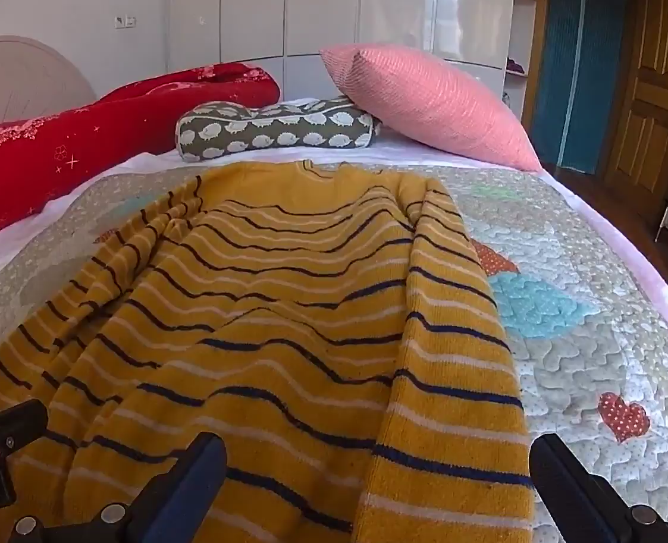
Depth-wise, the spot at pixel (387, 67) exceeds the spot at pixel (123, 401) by 30.9 cm.
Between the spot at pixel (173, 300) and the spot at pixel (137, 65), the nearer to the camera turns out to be the spot at pixel (173, 300).
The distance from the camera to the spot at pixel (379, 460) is 13.8 cm.
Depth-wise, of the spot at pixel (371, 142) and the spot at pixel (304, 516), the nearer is the spot at pixel (304, 516).
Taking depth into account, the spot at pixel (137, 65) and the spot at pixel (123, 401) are 239.0 cm apart.
